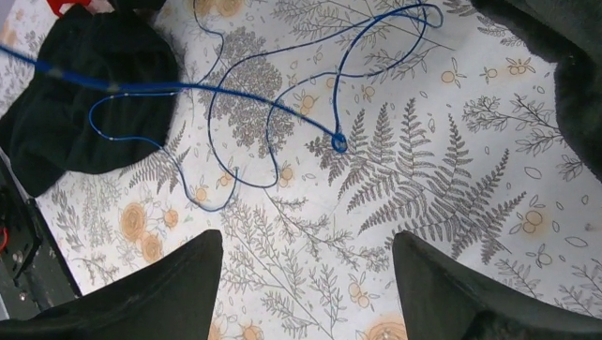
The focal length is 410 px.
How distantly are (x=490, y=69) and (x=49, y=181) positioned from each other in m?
0.49

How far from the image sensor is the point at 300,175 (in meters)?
0.32

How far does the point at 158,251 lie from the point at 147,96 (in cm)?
15.2

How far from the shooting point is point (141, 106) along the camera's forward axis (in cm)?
39.8

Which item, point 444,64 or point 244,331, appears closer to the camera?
point 444,64

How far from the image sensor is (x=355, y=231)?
0.29 m

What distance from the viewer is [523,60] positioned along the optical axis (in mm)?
250

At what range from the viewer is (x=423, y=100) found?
0.28 meters

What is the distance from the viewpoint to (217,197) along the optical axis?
0.36m

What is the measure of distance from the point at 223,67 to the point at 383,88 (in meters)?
0.16

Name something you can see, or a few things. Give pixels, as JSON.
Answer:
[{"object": "cables", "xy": [283, 101]}]

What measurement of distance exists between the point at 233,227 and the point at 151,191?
11.5cm

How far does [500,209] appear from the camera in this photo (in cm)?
24.4

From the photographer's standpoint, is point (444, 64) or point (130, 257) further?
point (130, 257)

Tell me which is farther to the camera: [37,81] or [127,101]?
[37,81]

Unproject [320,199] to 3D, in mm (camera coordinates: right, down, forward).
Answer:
(15, 23, 310)

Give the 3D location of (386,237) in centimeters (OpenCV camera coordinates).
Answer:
(6.0, 4.7, 27.8)

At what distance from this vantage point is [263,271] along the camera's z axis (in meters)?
0.33
